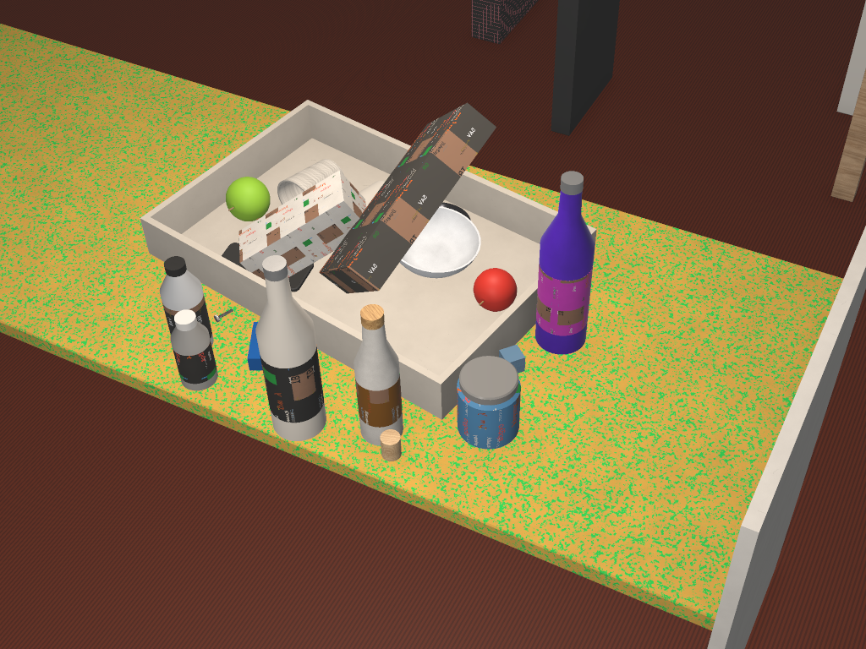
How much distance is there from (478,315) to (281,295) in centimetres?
42.0

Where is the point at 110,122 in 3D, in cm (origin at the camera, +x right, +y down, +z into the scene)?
(-59.8, -37.5, 220.4)

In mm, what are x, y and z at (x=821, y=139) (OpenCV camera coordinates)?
(1126, -538, 3446)

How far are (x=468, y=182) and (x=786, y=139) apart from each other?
1.80 m

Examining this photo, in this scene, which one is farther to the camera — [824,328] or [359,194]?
[359,194]

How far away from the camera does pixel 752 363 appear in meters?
1.74

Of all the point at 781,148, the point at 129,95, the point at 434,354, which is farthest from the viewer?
the point at 781,148

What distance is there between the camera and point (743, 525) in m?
1.29

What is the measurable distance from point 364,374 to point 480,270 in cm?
40.6

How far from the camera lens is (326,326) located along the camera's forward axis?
1727 mm

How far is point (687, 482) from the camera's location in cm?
159.1

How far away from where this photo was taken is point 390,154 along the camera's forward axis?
2.04m

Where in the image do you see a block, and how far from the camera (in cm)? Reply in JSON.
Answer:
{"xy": [513, 357], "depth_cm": 172.1}

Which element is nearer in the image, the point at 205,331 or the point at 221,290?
the point at 205,331

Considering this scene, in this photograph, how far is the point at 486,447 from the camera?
1630 millimetres

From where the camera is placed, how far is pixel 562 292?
1.67 metres

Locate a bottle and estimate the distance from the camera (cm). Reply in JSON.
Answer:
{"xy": [377, 379], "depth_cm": 155.0}

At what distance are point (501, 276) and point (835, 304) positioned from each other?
1.606 ft

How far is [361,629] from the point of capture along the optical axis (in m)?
2.36
